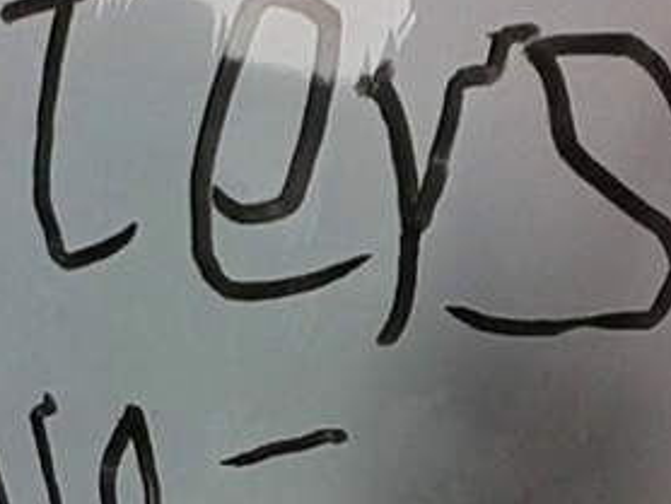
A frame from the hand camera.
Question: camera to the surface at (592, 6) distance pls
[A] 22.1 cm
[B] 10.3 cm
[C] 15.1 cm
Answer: B

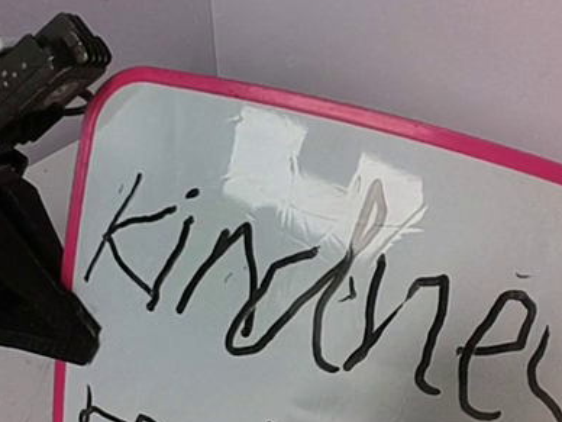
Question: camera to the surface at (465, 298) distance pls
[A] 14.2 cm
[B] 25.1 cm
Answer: A

